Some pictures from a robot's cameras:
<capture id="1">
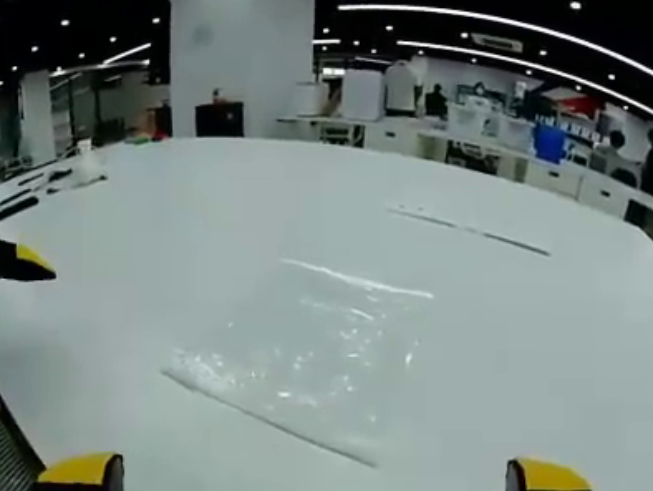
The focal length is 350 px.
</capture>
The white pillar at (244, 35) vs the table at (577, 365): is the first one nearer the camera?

nope

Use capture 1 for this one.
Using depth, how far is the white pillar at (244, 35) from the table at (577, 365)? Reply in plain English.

The distance is about 122.7 inches.

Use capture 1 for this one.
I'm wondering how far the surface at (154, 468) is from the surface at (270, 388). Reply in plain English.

Close to 3.9 inches.

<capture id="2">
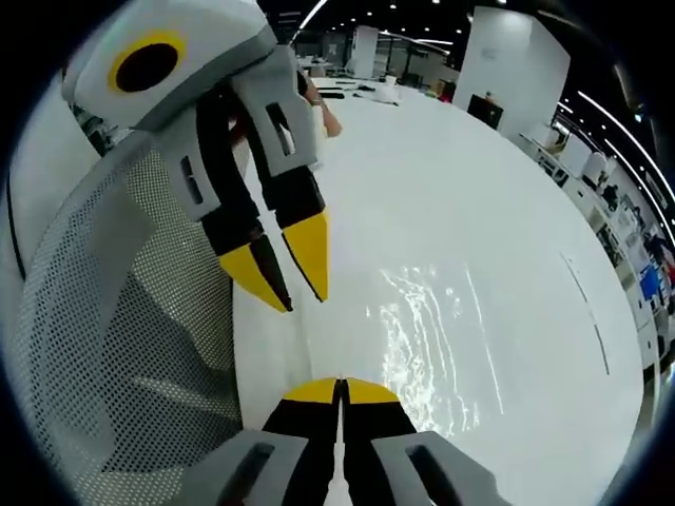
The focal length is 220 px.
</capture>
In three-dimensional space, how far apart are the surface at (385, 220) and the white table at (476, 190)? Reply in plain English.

roughly 9.4 inches

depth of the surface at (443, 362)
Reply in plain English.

6.8 inches, roughly.

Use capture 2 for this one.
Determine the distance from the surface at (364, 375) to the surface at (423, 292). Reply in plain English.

Roughly 4.0 inches.

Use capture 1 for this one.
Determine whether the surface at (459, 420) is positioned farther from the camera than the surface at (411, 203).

nope

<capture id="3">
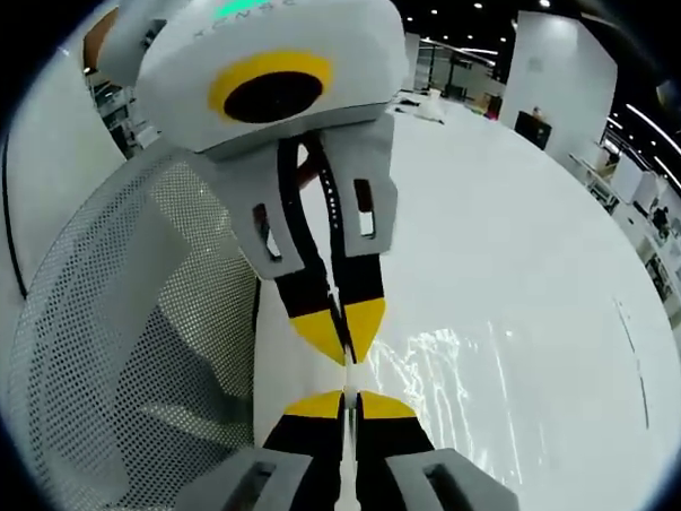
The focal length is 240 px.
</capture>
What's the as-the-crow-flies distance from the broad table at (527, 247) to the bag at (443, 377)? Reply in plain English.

10.2 inches or so.

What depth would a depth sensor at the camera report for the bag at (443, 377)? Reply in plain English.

I'd estimate 6.5 inches.

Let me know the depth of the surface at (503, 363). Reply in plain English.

It's roughly 6.6 inches from the lens.

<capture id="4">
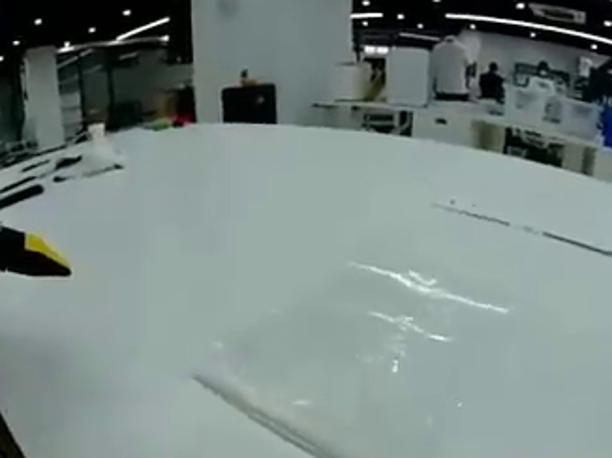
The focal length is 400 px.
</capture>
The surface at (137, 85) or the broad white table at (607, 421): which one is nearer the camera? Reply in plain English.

It's the broad white table at (607, 421).

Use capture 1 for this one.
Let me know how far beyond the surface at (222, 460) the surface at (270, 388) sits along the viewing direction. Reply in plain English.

The gap is 2.2 inches.

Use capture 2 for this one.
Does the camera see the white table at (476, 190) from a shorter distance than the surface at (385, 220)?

nope

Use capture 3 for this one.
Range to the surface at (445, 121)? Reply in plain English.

Depth: 29.3 inches.

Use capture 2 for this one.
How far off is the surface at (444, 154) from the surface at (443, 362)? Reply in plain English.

Roughly 17.8 inches in a straight line.

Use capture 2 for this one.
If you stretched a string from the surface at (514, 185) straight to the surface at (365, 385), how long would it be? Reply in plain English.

Somewhere around 23.9 inches.

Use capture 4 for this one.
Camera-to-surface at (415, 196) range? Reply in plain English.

Close to 24.6 inches.

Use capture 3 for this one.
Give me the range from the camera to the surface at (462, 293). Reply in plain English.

It's 8.8 inches away.

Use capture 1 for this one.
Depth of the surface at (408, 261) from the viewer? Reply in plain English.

Roughly 16.8 inches.

